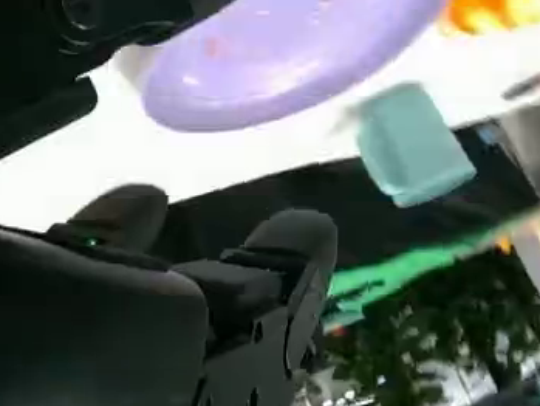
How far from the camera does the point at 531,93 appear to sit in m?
0.80

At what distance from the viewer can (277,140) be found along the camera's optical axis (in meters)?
0.56

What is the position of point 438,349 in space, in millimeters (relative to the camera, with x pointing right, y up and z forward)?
(1144, -994, 4345)

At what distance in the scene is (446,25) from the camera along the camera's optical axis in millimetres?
465

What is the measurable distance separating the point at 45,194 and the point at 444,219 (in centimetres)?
81.1

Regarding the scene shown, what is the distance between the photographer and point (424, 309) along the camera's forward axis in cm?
435.2

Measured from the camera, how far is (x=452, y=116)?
0.75m

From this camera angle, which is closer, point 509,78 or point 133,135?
point 133,135

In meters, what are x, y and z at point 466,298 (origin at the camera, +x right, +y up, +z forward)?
(1.332, -0.642, 4.323)

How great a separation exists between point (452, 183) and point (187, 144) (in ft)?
0.88

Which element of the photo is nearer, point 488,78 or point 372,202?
point 488,78

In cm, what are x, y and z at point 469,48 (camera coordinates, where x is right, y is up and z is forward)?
(17.8, 13.9, 54.7)

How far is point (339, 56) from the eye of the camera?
418 mm

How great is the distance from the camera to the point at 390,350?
433.8 centimetres

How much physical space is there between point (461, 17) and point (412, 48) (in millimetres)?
70

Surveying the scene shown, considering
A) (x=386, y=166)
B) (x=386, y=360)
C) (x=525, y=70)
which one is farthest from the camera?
(x=386, y=360)

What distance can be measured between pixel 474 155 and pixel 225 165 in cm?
75.3

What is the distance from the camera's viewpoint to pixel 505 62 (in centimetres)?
63.1

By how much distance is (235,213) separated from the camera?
2.893 feet

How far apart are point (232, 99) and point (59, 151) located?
0.12m

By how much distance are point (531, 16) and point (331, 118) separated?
7.79 inches

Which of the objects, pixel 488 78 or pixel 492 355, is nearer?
pixel 488 78

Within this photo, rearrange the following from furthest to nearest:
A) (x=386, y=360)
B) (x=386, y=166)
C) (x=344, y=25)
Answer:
1. (x=386, y=360)
2. (x=386, y=166)
3. (x=344, y=25)
